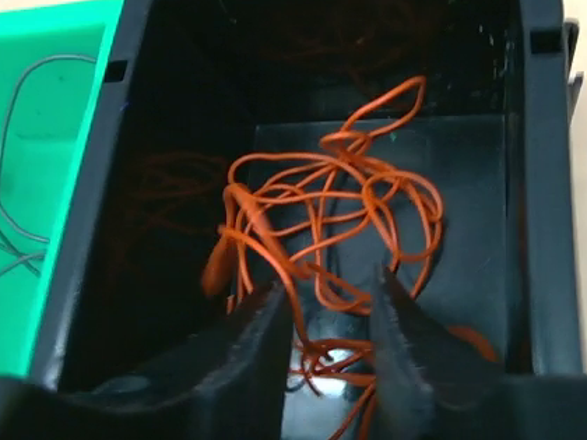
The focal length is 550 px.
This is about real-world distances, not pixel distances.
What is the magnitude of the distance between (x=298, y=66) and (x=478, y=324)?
0.332 ft

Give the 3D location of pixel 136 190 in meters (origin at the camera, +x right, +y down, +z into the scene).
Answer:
(-0.042, -0.008, 0.154)

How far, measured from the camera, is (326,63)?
0.177 meters

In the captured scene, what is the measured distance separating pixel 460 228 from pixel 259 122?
90mm

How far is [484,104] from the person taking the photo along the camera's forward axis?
7.31 inches

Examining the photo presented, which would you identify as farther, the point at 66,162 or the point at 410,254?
the point at 66,162

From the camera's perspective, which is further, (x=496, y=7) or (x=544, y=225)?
(x=496, y=7)

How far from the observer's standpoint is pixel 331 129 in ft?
0.692

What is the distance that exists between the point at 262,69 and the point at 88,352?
4.02 inches

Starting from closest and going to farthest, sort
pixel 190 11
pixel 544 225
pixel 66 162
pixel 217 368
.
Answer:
pixel 217 368 < pixel 544 225 < pixel 190 11 < pixel 66 162

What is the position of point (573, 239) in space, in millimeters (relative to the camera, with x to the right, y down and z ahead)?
(55, 4, 103)

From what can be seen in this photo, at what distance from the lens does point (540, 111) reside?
113 millimetres

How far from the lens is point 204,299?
0.185 meters

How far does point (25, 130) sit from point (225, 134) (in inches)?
4.30

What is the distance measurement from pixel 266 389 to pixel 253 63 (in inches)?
4.57

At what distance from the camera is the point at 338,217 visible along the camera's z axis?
19.3 centimetres

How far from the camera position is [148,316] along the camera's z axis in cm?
15.9

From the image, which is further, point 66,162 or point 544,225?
point 66,162

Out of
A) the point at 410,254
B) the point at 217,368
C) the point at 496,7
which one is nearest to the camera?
the point at 217,368

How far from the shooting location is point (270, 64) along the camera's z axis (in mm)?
182

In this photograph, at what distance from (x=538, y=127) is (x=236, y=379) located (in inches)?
3.14

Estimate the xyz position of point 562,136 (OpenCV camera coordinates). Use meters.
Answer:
(0.056, -0.017, 0.109)

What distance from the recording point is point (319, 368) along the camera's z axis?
0.184m
